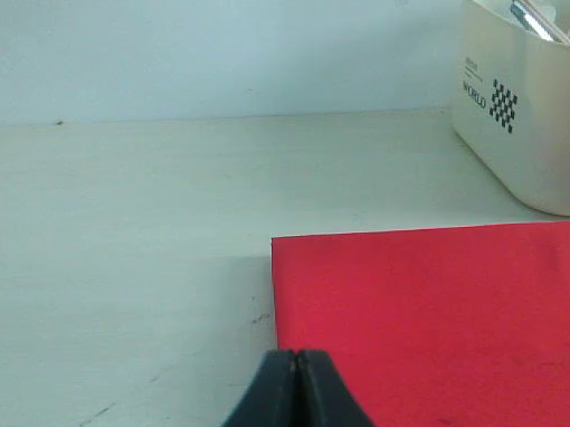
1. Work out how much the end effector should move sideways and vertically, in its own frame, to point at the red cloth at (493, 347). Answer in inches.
right 4.8 inches, down 4.2 inches
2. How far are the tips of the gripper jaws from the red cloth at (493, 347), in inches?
10.0 inches
